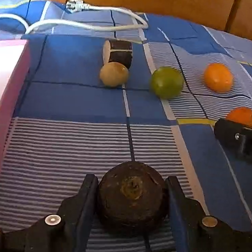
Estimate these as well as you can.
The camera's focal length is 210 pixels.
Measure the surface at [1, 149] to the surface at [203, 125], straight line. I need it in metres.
0.169 metres.

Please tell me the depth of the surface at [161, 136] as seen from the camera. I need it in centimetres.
16.6 centimetres.

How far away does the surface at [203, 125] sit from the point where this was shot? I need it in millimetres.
184 millimetres.

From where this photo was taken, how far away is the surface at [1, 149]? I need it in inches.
4.8 inches.

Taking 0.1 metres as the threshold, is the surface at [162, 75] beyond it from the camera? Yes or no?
Yes.

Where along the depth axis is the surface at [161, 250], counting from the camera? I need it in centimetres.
10.0 centimetres.

